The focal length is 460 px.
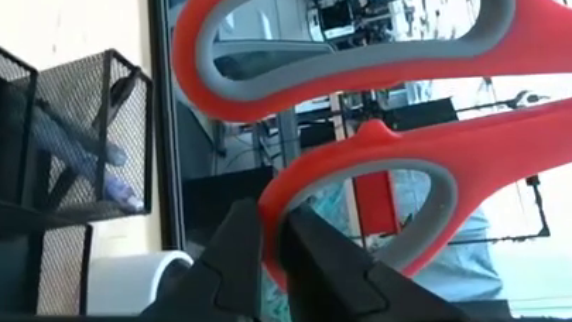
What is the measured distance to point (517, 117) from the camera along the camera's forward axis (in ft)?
0.34

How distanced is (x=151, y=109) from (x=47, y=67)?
0.375 ft

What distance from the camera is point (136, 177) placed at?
29.1cm

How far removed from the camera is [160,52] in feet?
1.77

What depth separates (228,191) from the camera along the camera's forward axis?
85.57 inches

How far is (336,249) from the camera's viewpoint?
81mm

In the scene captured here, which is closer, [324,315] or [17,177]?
[324,315]

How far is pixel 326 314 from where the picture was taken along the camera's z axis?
0.230 feet

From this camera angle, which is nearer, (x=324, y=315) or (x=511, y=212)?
(x=324, y=315)

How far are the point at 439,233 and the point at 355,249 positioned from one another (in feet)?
0.12

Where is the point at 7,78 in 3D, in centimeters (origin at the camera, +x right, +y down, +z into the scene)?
(-19.2, -5.7, 28.9)

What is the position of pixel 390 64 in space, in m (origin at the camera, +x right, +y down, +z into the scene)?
(0.021, -0.020, 0.096)

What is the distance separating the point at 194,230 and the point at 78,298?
1.95 meters

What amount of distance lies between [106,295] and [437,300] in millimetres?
337

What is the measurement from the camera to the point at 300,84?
0.314 ft

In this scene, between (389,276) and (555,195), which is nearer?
(389,276)

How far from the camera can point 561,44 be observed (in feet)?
0.33

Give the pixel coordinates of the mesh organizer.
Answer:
[31,168]
